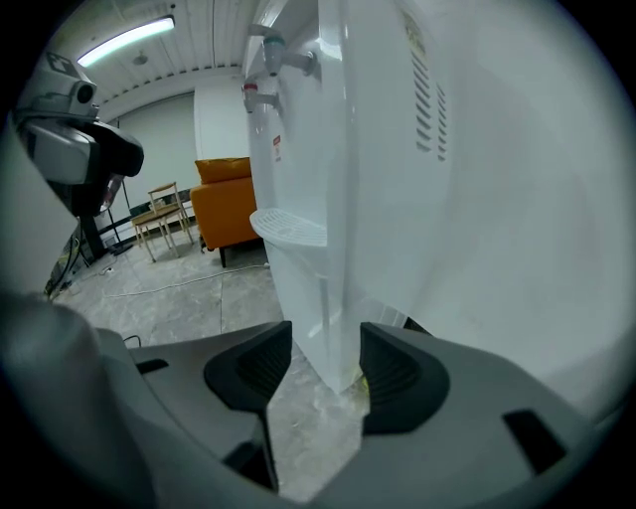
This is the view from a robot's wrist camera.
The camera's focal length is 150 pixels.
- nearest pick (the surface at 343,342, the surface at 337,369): The surface at 343,342
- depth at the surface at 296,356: 0.425 meters
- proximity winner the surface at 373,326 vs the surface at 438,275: The surface at 373,326
